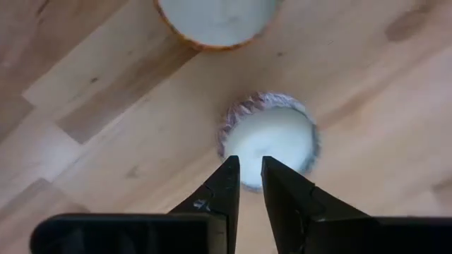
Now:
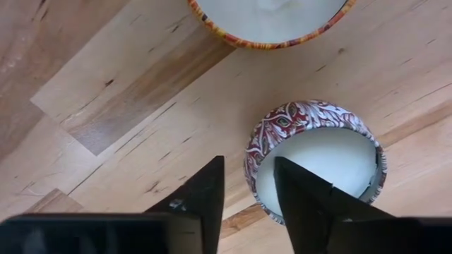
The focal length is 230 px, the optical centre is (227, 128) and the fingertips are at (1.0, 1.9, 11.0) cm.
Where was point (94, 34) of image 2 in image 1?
[83, 40]
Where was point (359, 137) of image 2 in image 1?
[301, 117]
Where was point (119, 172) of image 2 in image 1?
[102, 159]
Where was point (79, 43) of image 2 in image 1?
[69, 46]
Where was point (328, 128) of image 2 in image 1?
[279, 109]
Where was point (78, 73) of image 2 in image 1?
[66, 73]
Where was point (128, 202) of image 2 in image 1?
[111, 188]
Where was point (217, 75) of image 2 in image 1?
[186, 73]
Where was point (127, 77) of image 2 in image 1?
[110, 76]
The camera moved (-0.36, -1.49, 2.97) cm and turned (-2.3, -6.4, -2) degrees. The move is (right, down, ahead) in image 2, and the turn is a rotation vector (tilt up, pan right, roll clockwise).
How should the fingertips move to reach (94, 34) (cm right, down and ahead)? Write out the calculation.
In image 1: (83, 40)
Lens distortion: small
Corrected for the turn = (83, 40) rotated by (2.3, 6.4, 2) degrees = (118, 31)
Shift in x = 118 - 94 = 24 px
Pixels from centre = 118 - 227 = -109 px
Depth = (focal length · move right - pixels from centre · move ahead) / shift = (230 · (-0.36) - (-109) · 2.97) / 24 = (-82.8 - (-323.73)) / 24 = 240.93 / 24 = 10.0 cm
Right of the camera = (x - centre x) · depth / focal length = (94 - 227) · 10.0 / 230 = -5.8 cm
Down from the camera = (y - centre y) · depth / focal length = (34 - 128) · 10.0 / 230 = -4.1 cm
Offset = (right, down, depth) - fingertips = (-5.8, -4.1, 10.0) - (1.0, 1.9, 11.0) = (-6.8, -6.0, -1.0) cm
Between the fingers? no
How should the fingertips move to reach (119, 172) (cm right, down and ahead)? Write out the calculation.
In image 1: (102, 159)
Lens distortion: small
Corrected for the turn = (102, 159) rotated by (2.3, 6.4, 2) degrees = (133, 145)
Shift in y = 145 - 172 = -27 px
Pixels from centre = 145 - 128 = 17 px
Depth = (focal length · move down - pixels from centre · move ahead) / shift = (230 · (-1.49) - 17 · 2.97) / (-27) = (-342.7 - 50.49) / (-27) = -393.19 / (-27) = 14.6 cm
Right of the camera = (x - centre x) · depth / focal length = (119 - 227) · 14.6 / 230 = -6.9 cm
Down from the camera = (y - centre y) · depth / focal length = (172 - 128) · 14.6 / 230 = 2.8 cm
Offset = (right, down, depth) - fingertips = (-6.9, 2.8, 14.6) - (1.0, 1.9, 11.0) = (-7.9, 0.9, 3.6) cm
Between the fingers? no
